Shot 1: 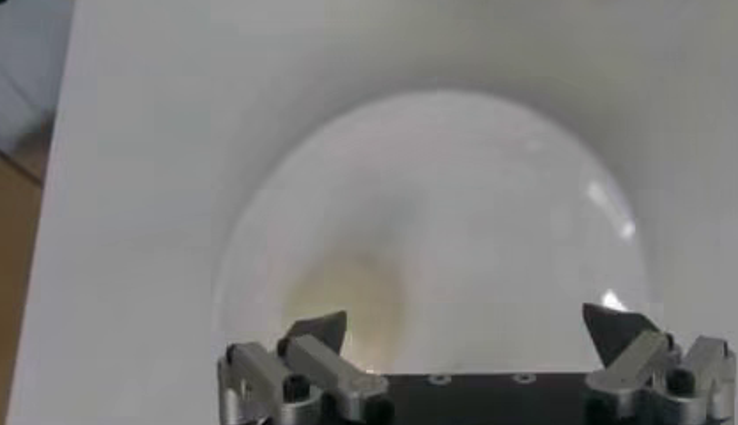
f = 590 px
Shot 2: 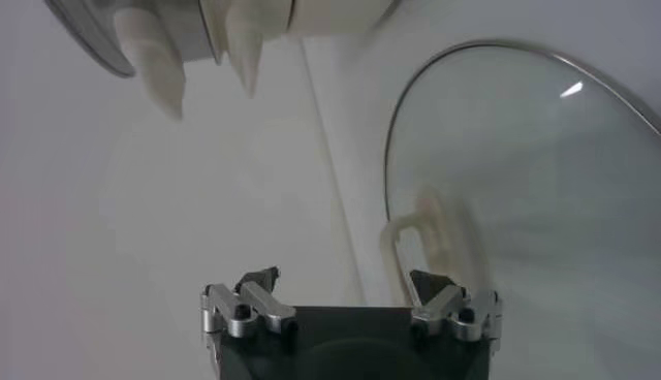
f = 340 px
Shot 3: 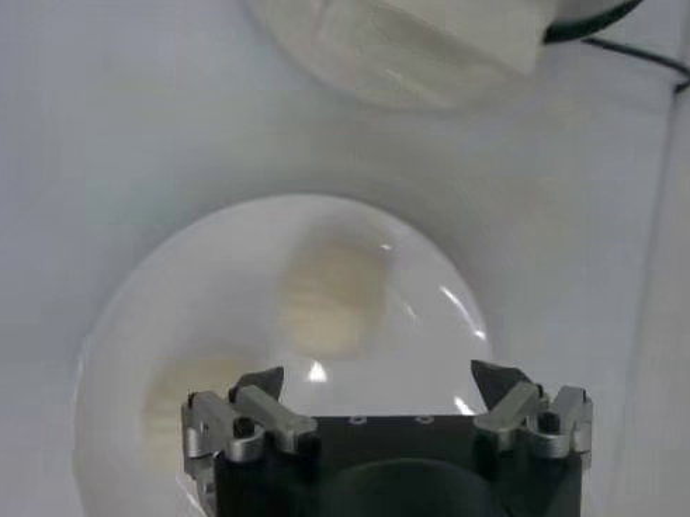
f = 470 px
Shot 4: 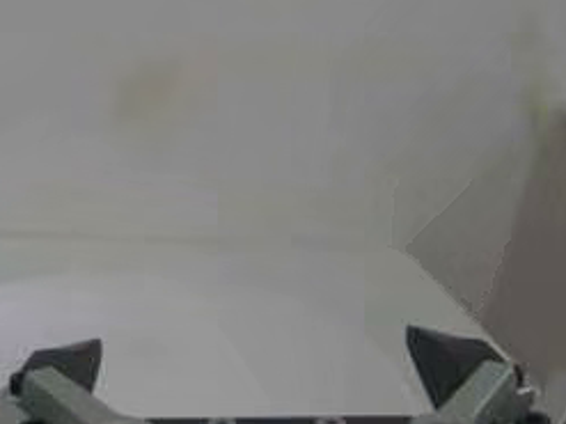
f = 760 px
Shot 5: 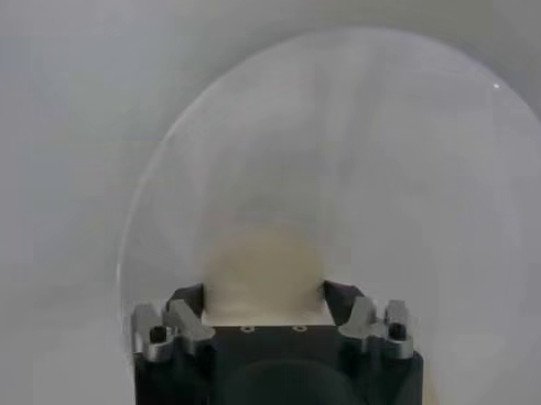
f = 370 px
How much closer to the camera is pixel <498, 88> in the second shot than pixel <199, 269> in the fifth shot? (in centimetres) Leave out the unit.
3.2

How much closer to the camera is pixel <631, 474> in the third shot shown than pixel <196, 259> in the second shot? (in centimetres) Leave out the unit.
11.0

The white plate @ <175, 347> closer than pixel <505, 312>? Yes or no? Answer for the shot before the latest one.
yes

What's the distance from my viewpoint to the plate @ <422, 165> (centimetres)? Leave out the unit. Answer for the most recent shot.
25.2

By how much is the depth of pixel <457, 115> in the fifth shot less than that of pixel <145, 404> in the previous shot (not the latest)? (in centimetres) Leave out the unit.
17.9

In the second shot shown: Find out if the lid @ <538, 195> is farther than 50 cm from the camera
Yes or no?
no

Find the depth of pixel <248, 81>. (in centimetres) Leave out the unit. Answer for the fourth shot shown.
69.2

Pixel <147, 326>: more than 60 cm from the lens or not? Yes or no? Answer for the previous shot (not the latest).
no

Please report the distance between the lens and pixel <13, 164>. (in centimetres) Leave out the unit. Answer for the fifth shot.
21.0

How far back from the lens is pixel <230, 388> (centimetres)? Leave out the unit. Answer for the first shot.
18.0

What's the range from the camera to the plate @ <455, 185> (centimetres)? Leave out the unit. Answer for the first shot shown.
41.0

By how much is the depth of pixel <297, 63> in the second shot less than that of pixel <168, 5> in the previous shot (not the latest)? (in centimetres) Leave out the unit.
10.0

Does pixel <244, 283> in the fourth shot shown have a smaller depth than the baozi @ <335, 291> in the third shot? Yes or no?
no

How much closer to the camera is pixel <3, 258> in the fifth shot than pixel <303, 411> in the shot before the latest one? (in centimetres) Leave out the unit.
22.1

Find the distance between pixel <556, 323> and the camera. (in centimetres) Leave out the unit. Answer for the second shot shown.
21.2

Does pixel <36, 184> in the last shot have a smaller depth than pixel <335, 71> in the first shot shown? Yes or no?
yes

